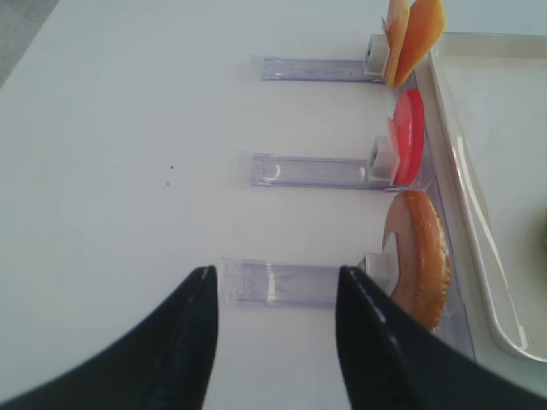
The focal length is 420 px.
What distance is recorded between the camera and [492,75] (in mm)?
472

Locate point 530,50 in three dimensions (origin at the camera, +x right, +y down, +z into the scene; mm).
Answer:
(292, -155, 483)

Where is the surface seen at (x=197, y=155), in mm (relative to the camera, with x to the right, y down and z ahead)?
(-76, -31, 410)

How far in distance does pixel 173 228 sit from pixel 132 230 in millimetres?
34

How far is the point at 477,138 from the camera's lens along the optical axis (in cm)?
41.9

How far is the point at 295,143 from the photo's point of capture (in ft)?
1.371

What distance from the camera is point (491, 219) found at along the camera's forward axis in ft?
1.194

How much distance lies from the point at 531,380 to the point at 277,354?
17.6 centimetres

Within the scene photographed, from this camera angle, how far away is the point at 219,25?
536 millimetres

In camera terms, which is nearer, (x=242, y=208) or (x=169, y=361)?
(x=169, y=361)

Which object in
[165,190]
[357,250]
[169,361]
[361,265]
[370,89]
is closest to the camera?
[169,361]

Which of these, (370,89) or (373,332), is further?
(370,89)

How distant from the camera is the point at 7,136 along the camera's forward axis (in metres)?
0.427

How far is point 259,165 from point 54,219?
7.36 inches

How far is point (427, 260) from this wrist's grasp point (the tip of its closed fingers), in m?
0.148

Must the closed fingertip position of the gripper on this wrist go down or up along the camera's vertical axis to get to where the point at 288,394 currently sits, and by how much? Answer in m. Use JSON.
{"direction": "down", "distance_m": 0.112}

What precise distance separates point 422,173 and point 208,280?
0.326 metres

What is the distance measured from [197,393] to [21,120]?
17.22 inches

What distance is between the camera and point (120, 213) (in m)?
0.370

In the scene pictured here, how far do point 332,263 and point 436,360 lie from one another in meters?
0.271

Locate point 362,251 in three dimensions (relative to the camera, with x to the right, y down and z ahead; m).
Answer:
(0.073, 0.054, 0.346)

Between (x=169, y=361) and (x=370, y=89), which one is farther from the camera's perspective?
(x=370, y=89)

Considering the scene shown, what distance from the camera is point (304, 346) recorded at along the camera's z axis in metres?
0.302

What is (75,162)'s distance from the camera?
0.405 m

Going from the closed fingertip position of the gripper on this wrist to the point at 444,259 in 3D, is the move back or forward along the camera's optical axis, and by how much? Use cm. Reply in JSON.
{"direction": "forward", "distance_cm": 12.0}

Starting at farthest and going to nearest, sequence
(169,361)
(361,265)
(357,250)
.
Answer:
1. (357,250)
2. (361,265)
3. (169,361)

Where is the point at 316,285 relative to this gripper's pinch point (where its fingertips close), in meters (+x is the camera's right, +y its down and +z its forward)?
(0.032, 0.050, 0.207)
